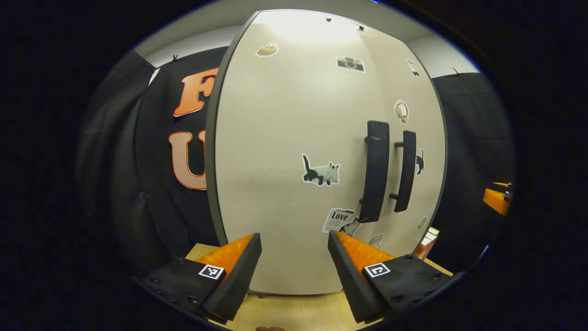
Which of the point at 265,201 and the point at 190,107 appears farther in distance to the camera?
the point at 190,107

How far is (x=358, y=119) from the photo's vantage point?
0.185m

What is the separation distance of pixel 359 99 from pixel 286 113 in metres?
0.112

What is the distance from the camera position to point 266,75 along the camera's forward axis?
0.173 meters

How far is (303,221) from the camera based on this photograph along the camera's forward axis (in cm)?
20.1

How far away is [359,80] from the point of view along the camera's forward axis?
17.8cm

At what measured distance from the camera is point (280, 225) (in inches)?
7.86

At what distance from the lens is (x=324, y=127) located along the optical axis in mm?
184

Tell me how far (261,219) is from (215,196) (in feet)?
0.253

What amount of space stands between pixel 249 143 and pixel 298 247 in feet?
0.650

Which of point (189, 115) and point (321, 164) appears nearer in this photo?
point (321, 164)

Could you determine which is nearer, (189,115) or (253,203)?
(253,203)

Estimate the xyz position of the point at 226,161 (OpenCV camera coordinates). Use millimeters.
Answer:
(-90, -9, 183)

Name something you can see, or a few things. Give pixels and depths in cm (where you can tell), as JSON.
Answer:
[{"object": "cabinet", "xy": [322, 151], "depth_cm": 18.8}, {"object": "counter", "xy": [294, 312]}]

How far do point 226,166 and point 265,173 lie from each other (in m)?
0.055

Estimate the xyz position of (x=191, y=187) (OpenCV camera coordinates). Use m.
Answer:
(-0.497, 0.110, 0.591)

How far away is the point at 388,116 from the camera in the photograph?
0.623ft

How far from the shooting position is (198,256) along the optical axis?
0.454 meters
